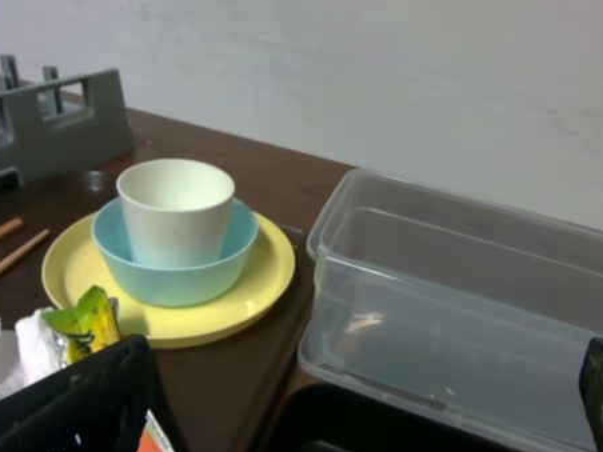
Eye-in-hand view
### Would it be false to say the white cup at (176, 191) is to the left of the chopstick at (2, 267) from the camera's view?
yes

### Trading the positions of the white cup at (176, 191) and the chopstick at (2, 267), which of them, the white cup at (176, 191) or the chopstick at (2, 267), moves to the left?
the white cup

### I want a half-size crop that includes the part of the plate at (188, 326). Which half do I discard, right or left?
right

